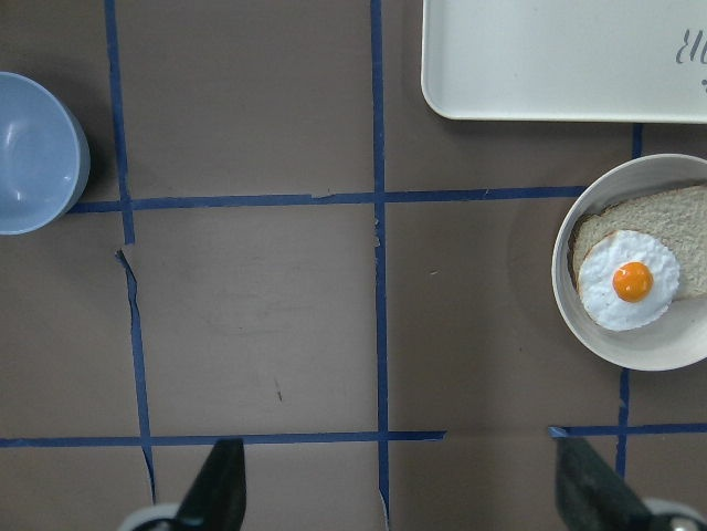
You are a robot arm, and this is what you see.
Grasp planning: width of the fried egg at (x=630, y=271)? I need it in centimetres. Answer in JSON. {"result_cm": 8.8}
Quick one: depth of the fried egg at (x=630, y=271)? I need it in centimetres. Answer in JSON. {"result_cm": 45.7}
